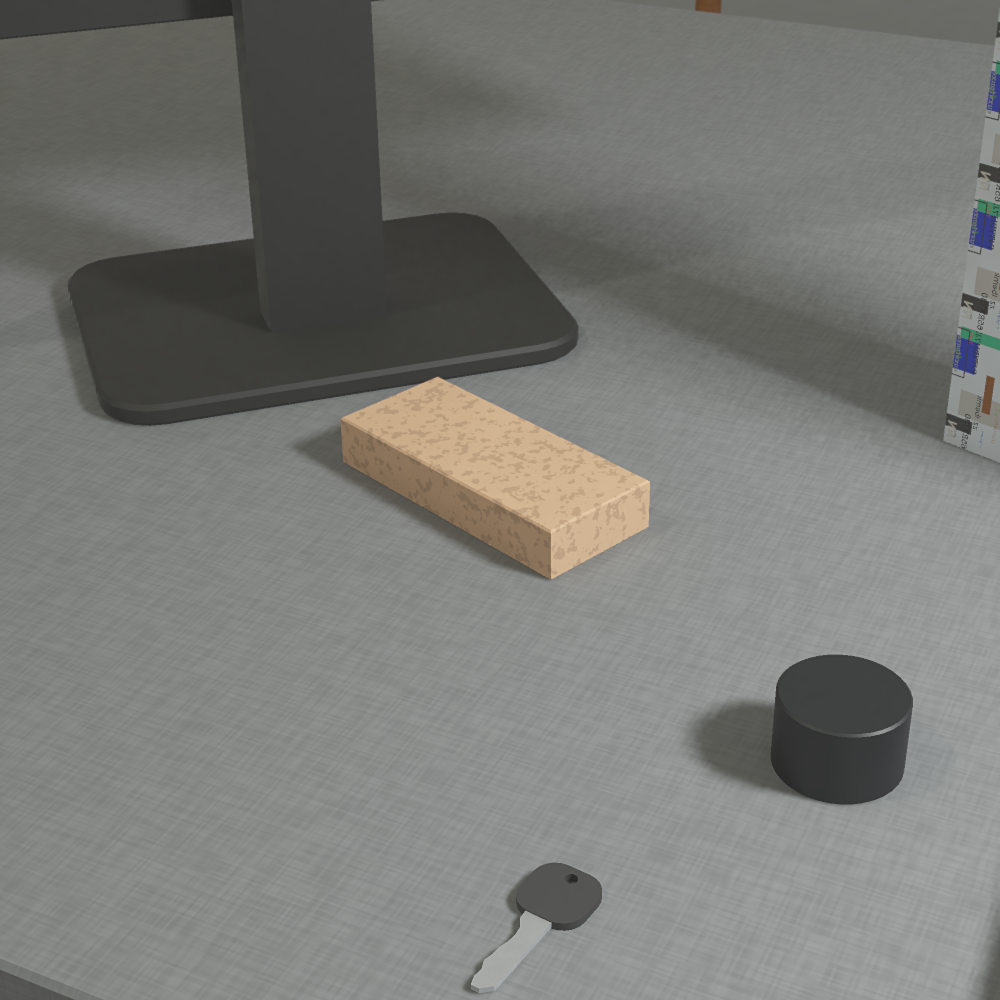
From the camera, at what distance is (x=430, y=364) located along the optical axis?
2.576 ft

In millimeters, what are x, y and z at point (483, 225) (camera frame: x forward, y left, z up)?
(919, 9, 142)

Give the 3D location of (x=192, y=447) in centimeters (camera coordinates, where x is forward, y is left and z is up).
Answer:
(74.3, 12.9, 2.2)

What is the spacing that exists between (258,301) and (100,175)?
22.8 cm

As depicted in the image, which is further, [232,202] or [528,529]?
[232,202]

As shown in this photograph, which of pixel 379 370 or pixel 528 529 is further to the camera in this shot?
pixel 379 370

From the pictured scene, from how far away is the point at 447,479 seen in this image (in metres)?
0.68

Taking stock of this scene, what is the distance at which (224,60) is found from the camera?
1201 millimetres

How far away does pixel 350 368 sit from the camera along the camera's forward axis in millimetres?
781

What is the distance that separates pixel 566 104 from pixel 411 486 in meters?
0.49

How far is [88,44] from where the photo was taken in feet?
4.06

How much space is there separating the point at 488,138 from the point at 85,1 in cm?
36.1

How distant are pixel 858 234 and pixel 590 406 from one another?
238mm

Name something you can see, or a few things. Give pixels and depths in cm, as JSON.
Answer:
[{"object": "key", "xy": [541, 915], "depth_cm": 50.2}, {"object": "box", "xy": [496, 475], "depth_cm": 67.6}]

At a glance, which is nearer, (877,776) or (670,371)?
(877,776)

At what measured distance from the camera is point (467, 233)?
910mm

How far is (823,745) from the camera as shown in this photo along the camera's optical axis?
21.03 inches

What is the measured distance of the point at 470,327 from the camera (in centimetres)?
81.5
